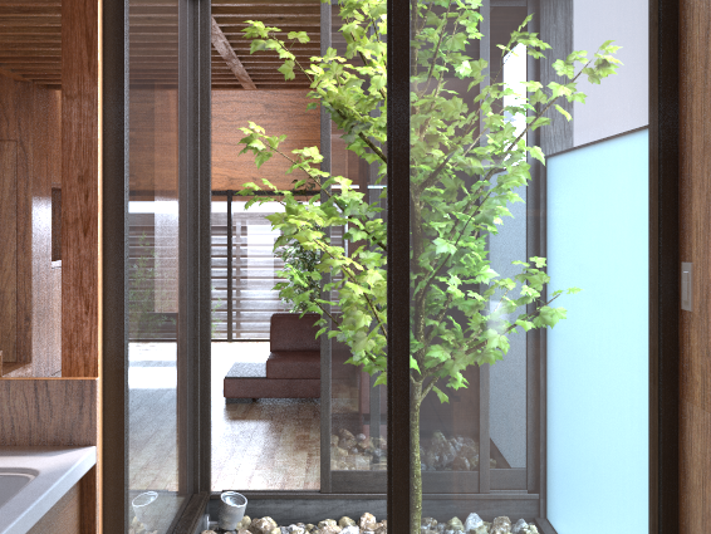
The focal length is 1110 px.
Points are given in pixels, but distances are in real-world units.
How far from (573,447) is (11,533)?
178 centimetres

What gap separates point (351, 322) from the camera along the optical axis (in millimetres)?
3829

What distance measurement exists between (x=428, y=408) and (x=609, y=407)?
19.3 inches

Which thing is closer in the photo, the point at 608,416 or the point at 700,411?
the point at 700,411

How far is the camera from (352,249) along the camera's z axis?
5.09 m

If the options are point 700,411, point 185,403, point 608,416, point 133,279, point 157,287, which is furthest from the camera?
point 185,403

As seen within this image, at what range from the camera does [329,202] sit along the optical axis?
4.26 meters

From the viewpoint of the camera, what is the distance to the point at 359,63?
5.06 m

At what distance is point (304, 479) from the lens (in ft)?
17.8

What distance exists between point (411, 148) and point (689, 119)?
729 millimetres

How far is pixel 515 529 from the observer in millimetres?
3053

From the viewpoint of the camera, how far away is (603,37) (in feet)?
9.84

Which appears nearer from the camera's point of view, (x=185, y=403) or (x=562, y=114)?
(x=562, y=114)

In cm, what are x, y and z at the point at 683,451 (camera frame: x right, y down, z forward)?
(87, 49, 299)

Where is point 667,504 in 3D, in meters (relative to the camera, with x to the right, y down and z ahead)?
(0.84, 0.64, 3.04)

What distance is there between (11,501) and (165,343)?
96.2 inches

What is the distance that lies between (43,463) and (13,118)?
6.74 meters

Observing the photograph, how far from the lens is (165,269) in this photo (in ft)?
13.8

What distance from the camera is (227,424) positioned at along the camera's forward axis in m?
6.86

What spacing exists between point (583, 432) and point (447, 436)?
37 centimetres

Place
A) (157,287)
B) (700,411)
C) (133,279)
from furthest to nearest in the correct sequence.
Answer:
(157,287), (133,279), (700,411)

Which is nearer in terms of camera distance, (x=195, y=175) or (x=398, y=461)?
(x=398, y=461)

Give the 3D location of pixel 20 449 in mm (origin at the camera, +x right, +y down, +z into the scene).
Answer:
(-653, 355, 2180)
